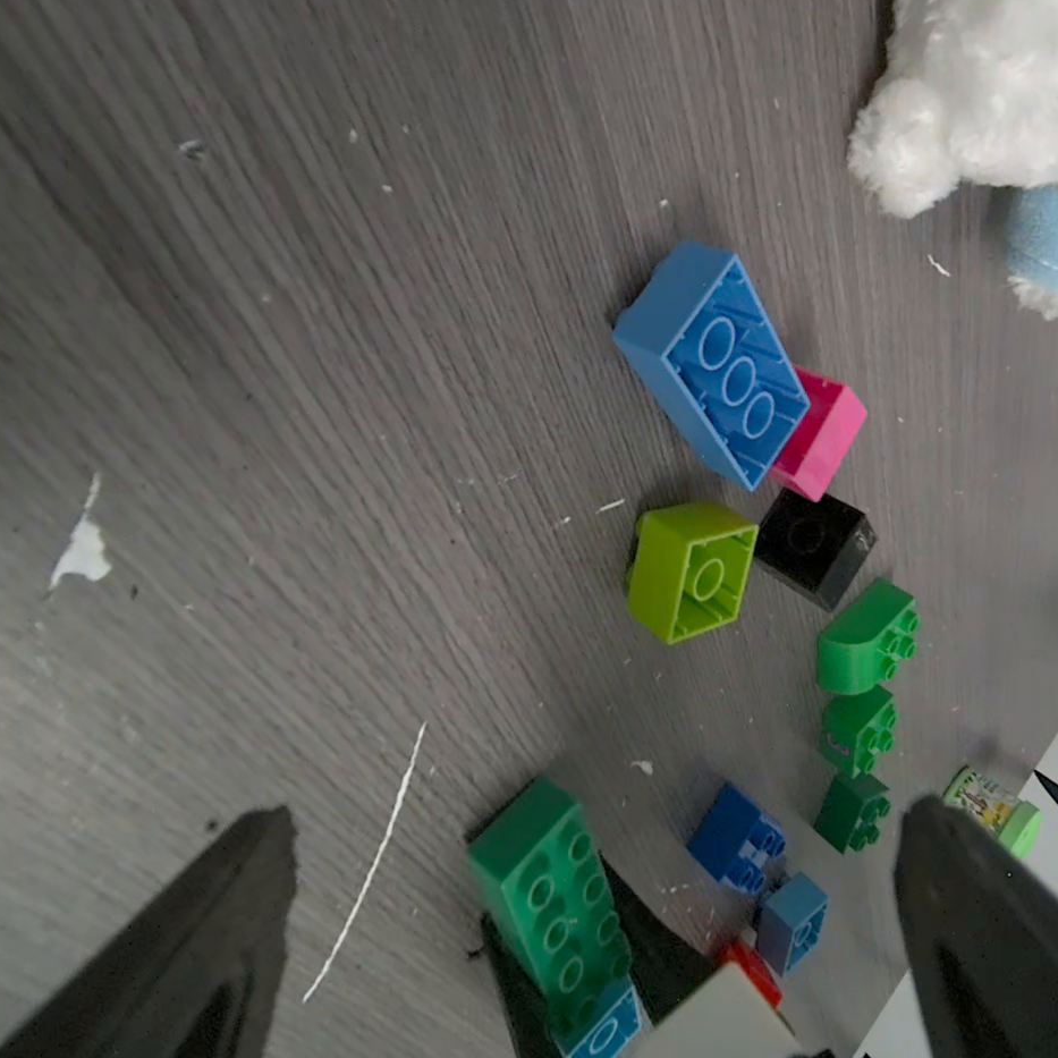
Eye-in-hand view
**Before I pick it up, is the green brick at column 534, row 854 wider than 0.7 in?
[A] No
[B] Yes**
B

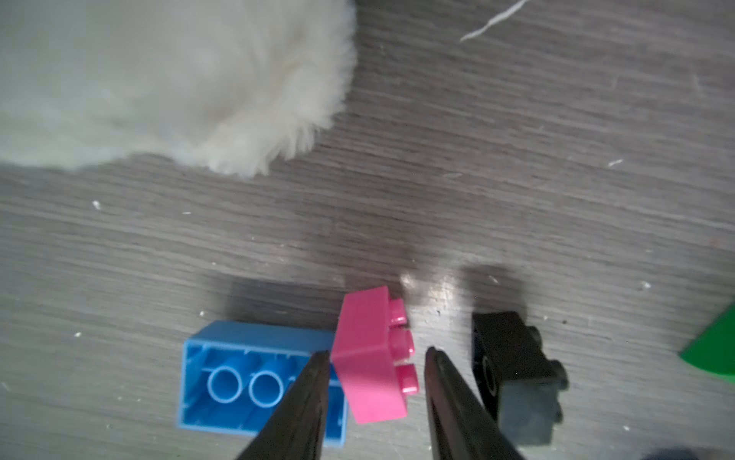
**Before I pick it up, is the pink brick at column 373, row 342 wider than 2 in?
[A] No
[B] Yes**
A

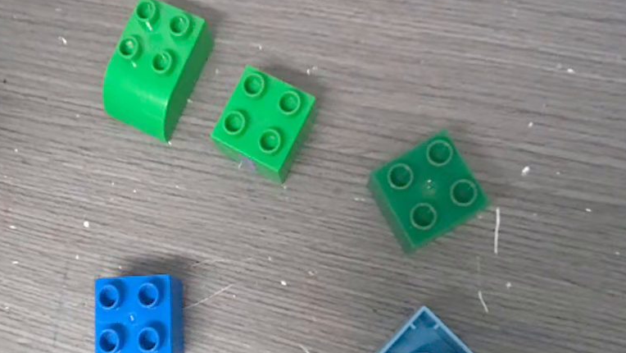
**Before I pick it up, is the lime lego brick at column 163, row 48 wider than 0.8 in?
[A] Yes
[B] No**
A

